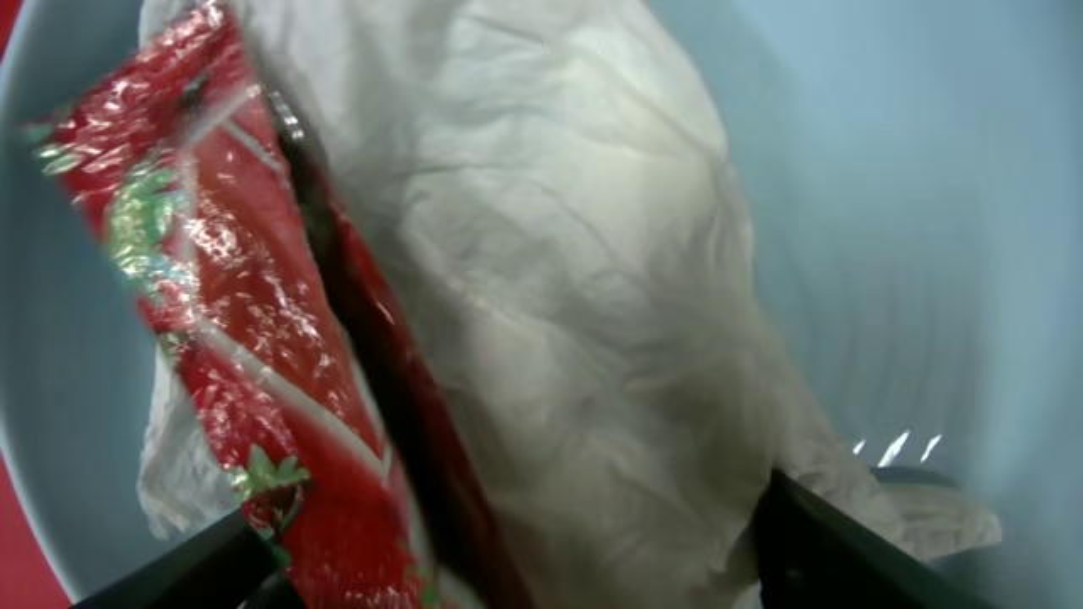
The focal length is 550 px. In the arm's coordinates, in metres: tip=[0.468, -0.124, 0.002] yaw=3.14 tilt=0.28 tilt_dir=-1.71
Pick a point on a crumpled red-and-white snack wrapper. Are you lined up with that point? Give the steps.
Crumpled red-and-white snack wrapper: at (203, 322)
Where the gripper would land: (538, 500)
Gap right in the image ≈ -0.041 m
Gap up in the image ≈ 0.037 m
Image right, in the arm's axes = (cos(yaw), sin(yaw)) = (cos(3.14), sin(3.14)) = (-1.000, 0.002)
Image up, in the arm's axes = (-sin(yaw), cos(yaw)) = (-0.002, -1.000)
Move = gap right · image right + gap up · image up = -0.041 · (-1.000, 0.002) + 0.037 · (-0.002, -1.000) = (0.041, -0.037) m
Target = tip + move = (0.468, -0.124) + (0.041, -0.037) = (0.509, -0.161) m
Length of the move = √(0.041² + (-0.037)²) = 0.055 m
Lined up (within 0.02 m)? 0.055 ≥ 0.02, so no
